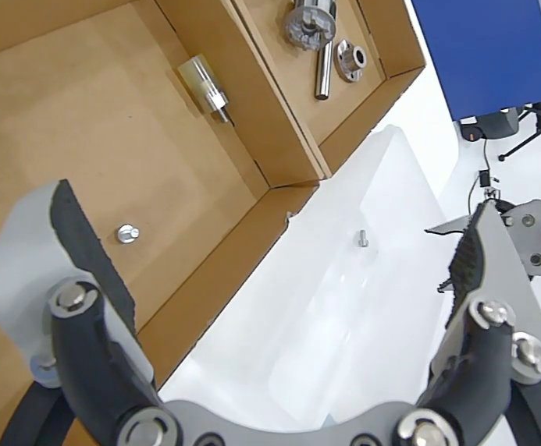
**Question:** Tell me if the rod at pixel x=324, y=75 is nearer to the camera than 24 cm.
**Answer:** no

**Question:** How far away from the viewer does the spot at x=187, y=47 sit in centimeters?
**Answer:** 31.4 cm.

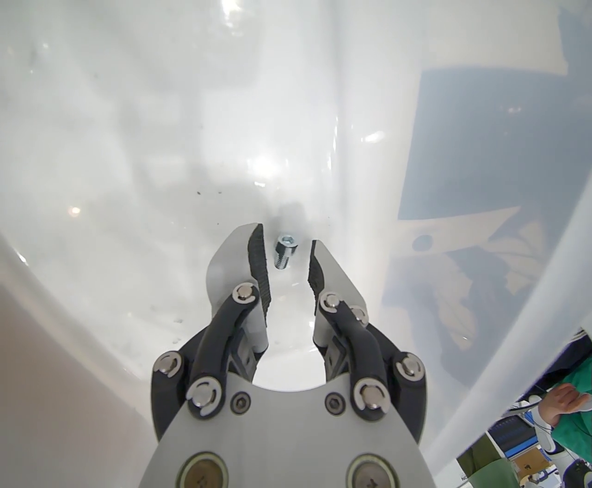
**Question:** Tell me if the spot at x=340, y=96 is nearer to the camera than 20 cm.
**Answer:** yes

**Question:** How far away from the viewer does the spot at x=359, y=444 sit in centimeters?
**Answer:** 5.0 cm.

